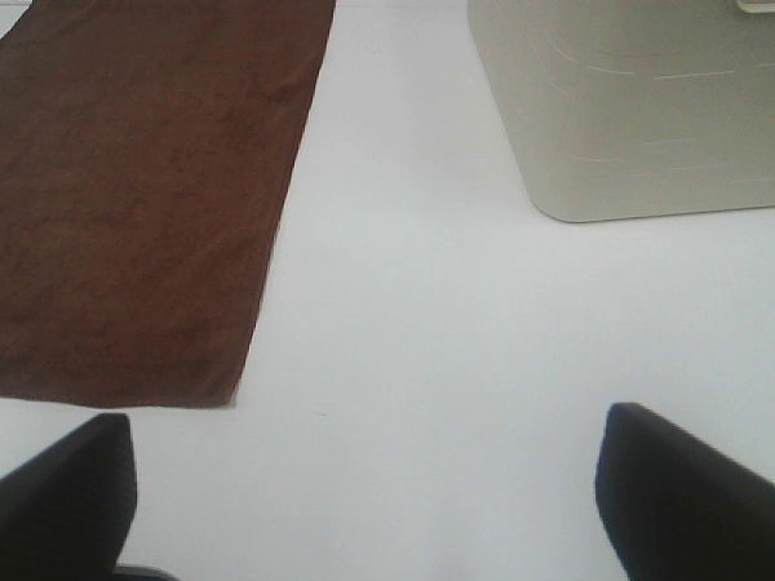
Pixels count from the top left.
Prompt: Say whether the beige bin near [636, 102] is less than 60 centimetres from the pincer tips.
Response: yes

